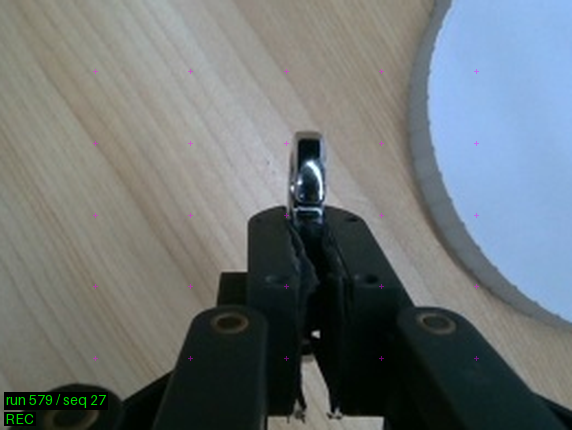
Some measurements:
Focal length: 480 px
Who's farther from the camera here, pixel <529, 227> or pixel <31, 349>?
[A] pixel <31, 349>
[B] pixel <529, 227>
[B]
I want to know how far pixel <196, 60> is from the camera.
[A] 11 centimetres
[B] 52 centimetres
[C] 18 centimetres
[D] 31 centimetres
[C]
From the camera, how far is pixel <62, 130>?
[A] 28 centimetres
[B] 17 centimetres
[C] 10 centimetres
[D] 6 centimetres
[B]
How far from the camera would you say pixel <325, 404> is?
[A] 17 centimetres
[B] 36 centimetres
[A]
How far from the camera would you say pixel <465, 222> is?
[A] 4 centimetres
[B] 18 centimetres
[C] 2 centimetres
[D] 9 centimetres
[B]
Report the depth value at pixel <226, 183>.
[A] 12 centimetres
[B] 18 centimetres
[B]
